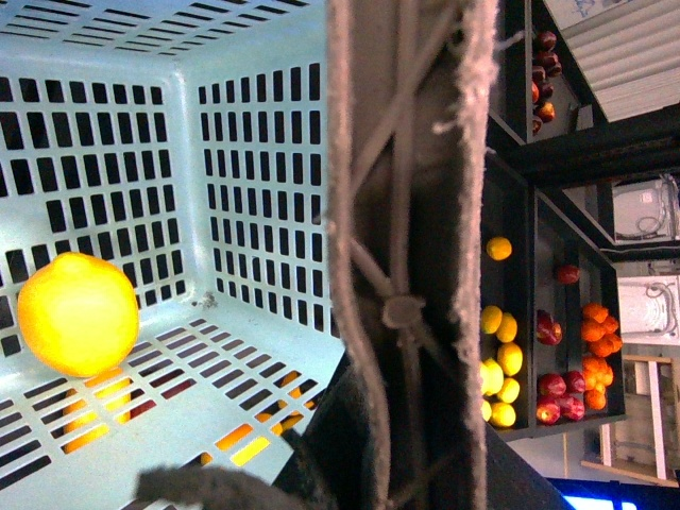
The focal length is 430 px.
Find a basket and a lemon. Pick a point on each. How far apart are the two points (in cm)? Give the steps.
Basket: pixel (164, 122), depth ~ 31.0 cm
Lemon: pixel (79, 313), depth ~ 24.1 cm
Difference across the image ~ 13.4 cm
Depth difference = 31.0 - 24.1 = 6.9 cm
Distance = sqrt(difference across the image**2 + depth difference**2) = sqrt(13.4**2 + 6.9**2) = 15.1 cm
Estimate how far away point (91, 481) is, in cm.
20.8
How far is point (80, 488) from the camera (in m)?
0.204
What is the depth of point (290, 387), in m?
0.271
